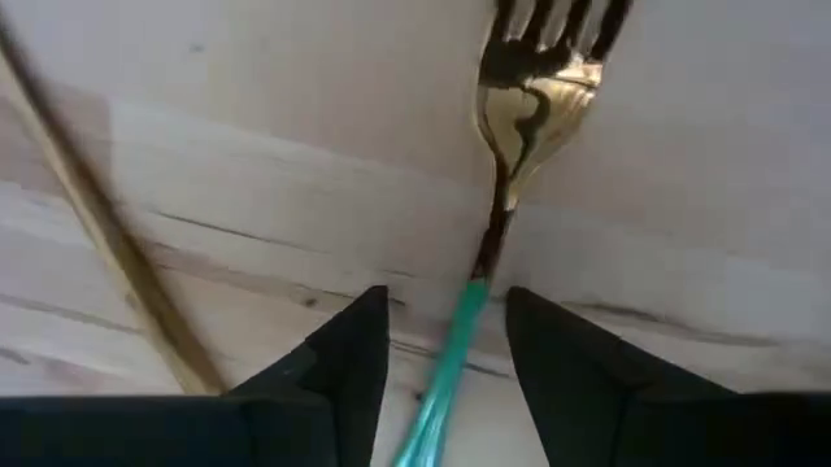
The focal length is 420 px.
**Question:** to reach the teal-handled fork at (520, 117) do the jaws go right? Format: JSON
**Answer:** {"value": true}

